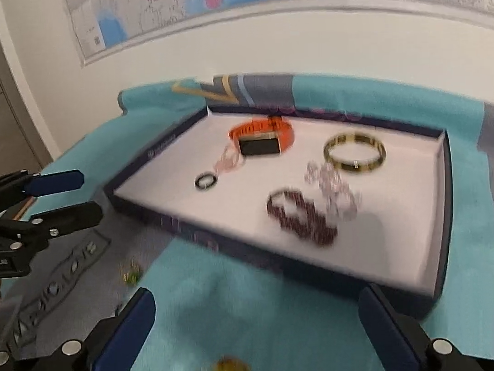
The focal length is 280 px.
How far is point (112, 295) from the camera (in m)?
0.196
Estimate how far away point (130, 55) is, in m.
0.494
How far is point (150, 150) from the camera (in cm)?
30.0
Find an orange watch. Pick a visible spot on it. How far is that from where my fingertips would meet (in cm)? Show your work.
Where the fingertips would meet: at (257, 292), depth ≈ 12.9 cm
Orange watch: at (270, 135), depth ≈ 27.1 cm
Ahead = object depth - fingertip depth = 27.1 - 12.9 = 14.2 cm
Right of the fingertips ≈ 1.4 cm
Down from the fingertips ≈ -11.6 cm
Total distance = sqrt(ahead^2 + right^2 + down^2) = sqrt(14.2^2 + 1.4^2 + (-11.6)^2) = 18.4 cm
